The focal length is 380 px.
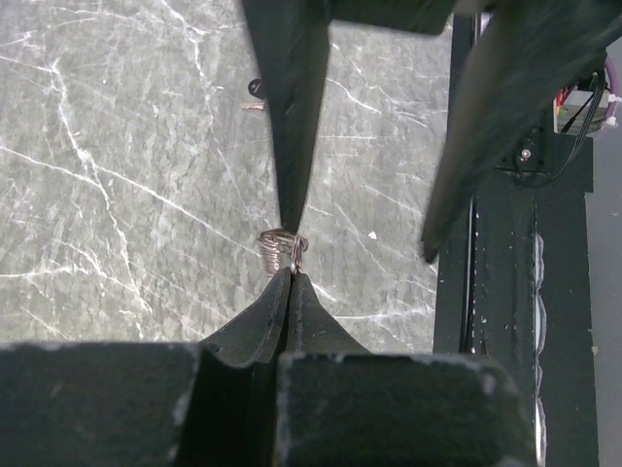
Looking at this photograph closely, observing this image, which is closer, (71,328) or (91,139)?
(71,328)

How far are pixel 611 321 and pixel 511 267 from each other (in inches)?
4.22

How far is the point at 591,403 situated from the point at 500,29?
0.409 meters

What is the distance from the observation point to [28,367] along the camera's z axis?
3.2 centimetres

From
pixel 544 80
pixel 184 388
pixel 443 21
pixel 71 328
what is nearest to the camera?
pixel 184 388

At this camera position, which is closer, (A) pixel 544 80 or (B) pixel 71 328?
(A) pixel 544 80

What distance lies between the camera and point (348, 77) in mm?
465

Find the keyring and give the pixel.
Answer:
(280,245)

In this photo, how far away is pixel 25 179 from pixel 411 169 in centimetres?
46.4

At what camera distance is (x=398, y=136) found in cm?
44.2

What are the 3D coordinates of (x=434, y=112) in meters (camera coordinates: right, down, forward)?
(0.148, -0.146, 0.447)

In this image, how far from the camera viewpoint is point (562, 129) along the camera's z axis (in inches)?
17.03

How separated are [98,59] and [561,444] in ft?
2.241

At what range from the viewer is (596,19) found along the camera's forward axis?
0.075 m

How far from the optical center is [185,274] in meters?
0.420

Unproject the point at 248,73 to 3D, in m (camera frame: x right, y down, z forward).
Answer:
(-0.077, -0.204, 0.475)

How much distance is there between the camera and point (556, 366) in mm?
371

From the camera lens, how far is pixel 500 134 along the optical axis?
9.2 cm
